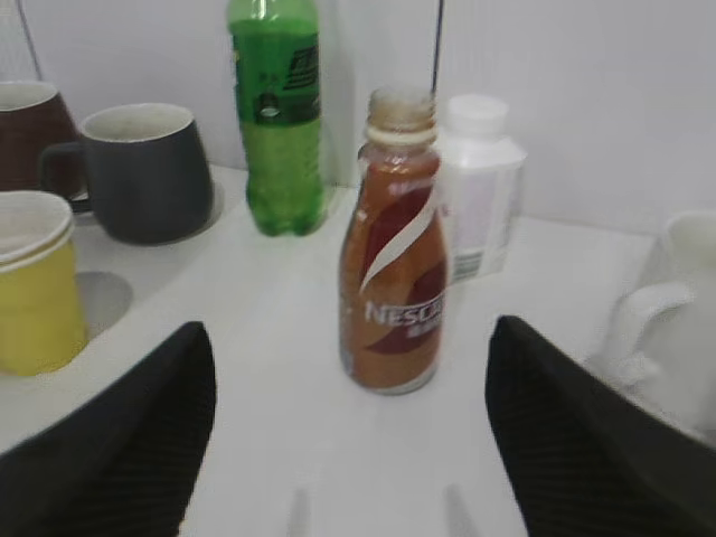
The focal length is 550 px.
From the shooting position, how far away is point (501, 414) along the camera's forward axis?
0.372ft

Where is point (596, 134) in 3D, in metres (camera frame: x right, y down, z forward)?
(0.194, -0.093, 0.453)

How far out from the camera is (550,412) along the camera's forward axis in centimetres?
8.9

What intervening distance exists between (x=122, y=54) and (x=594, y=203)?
48.7cm

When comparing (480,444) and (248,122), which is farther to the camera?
(248,122)

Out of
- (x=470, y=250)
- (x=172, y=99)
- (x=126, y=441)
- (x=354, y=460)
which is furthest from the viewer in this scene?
(x=172, y=99)

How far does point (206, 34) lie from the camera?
52.7 centimetres

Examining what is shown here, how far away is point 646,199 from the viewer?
467 millimetres

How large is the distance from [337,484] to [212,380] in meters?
0.174

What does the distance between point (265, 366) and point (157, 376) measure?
246 millimetres

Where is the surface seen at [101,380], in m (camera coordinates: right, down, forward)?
(-0.154, 0.079, 0.328)

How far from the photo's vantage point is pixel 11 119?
460mm

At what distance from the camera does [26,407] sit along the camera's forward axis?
311mm

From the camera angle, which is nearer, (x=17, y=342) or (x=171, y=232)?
(x=17, y=342)

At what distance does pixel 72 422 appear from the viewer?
0.269 feet

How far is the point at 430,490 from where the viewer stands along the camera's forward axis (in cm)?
26.2

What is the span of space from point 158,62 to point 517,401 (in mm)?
560
